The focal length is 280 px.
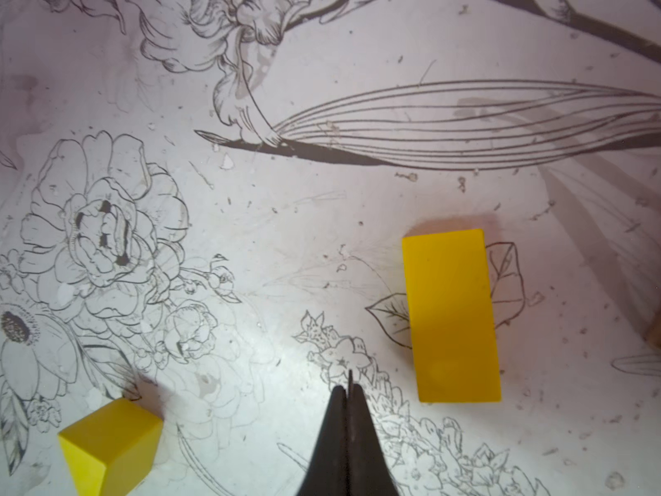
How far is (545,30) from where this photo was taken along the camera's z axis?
0.347ft

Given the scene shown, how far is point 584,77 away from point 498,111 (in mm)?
33

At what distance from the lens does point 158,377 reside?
0.15 m

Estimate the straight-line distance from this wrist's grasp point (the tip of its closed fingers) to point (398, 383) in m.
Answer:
0.04

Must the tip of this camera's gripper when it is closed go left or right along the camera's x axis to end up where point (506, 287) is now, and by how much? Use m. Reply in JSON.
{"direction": "right", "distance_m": 0.067}

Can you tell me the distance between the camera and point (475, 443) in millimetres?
117

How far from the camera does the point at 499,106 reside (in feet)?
0.36

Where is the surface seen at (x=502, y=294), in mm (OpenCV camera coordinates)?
(72, 18, 113)

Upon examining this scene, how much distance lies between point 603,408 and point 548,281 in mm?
50

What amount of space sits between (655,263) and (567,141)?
0.178 feet

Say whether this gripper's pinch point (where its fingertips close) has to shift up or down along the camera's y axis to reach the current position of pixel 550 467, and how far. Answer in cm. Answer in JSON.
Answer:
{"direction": "down", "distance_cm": 3.4}

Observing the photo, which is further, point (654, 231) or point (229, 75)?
point (229, 75)

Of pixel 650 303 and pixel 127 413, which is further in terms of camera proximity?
pixel 127 413

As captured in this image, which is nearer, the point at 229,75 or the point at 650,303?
the point at 650,303

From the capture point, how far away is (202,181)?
145 millimetres

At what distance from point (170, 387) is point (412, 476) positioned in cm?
12.6

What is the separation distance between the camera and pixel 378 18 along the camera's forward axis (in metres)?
0.12

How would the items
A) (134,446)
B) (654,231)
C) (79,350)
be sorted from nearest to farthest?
(654,231)
(134,446)
(79,350)

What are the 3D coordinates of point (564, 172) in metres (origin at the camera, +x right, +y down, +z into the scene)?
(0.094, -0.028, 0.106)

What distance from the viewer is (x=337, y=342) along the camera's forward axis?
130mm

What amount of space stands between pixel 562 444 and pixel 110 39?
28.3 centimetres

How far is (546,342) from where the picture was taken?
4.29 inches

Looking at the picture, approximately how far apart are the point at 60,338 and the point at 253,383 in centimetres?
12.0

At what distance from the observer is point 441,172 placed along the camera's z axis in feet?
0.38

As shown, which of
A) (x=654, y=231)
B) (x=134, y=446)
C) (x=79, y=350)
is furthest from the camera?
(x=79, y=350)

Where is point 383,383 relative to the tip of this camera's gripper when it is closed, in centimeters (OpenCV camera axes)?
(1.8, 0.8, 2.9)

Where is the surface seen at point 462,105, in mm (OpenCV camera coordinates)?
(56, -57, 114)
